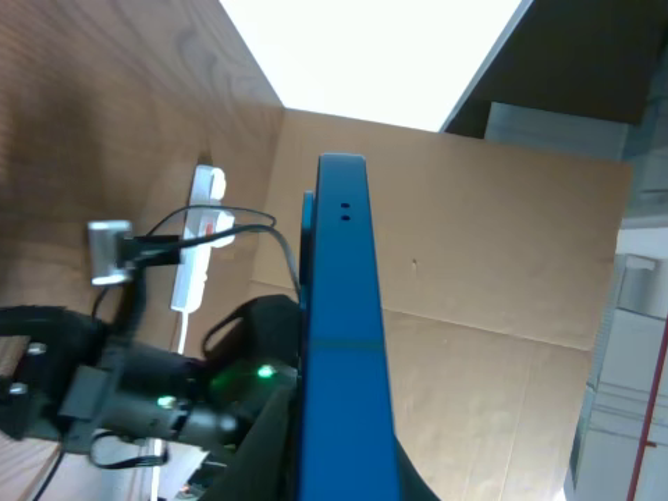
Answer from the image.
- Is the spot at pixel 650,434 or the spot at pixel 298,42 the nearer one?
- the spot at pixel 298,42
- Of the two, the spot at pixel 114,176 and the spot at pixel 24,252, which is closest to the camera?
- the spot at pixel 24,252
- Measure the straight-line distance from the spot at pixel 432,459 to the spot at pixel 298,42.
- 88 centimetres
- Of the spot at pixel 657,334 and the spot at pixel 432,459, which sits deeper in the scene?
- the spot at pixel 657,334
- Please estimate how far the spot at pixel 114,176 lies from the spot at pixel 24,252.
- 12 centimetres
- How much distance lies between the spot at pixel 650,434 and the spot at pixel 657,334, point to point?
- 64 centimetres
